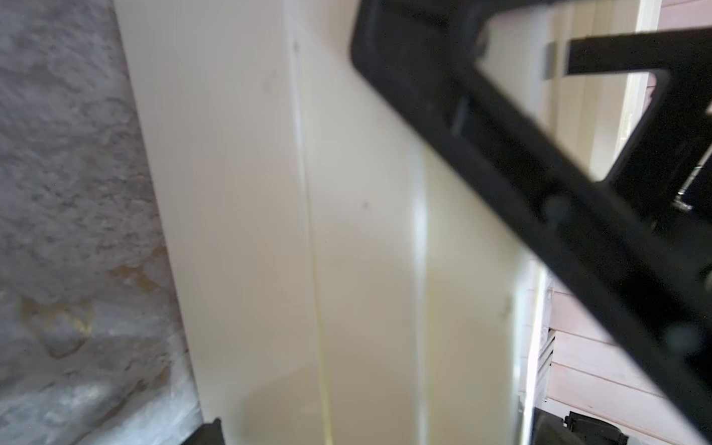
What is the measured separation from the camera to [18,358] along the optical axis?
3.23 inches

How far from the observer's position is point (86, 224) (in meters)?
0.090

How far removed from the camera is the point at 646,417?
593mm

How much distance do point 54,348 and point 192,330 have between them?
0.101ft

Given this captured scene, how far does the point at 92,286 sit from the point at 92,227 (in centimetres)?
1.4

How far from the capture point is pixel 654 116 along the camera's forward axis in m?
0.102

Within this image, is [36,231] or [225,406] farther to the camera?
[225,406]

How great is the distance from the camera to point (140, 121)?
0.311 ft

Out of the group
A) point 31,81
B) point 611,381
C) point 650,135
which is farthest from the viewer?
point 611,381

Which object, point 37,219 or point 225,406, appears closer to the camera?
point 37,219

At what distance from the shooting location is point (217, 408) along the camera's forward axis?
0.353ft

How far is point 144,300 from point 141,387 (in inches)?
0.98

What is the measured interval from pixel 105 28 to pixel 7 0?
0.054 ft

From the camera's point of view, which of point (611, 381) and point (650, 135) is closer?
point (650, 135)

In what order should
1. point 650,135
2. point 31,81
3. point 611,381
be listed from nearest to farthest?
point 31,81
point 650,135
point 611,381

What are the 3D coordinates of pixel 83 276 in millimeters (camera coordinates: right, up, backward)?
(-69, -13, -90)

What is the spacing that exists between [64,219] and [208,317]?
0.040 metres

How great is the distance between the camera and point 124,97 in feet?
0.306

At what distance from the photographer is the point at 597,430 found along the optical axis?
378 mm

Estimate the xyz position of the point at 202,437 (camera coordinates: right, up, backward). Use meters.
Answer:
(-0.038, -0.051, -0.085)

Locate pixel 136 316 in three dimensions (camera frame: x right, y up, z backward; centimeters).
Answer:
(-6.2, -2.5, -9.9)

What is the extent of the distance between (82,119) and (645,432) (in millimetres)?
903

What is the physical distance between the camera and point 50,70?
83 millimetres
